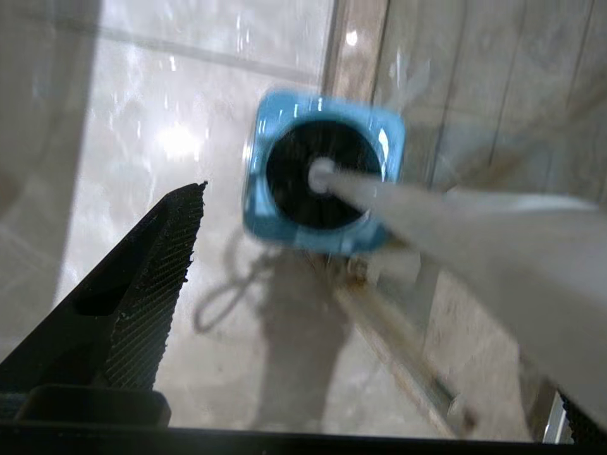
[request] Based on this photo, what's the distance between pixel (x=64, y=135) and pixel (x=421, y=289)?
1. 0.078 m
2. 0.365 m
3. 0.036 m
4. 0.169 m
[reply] 2
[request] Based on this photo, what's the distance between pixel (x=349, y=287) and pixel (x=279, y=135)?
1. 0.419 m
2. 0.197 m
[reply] 2
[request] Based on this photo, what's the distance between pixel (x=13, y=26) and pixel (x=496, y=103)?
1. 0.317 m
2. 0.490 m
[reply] 2
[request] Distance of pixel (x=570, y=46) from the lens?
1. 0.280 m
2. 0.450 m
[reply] 2
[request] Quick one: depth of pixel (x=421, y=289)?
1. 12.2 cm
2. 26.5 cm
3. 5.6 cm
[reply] 2
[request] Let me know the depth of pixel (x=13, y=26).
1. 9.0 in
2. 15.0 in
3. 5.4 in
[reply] 2
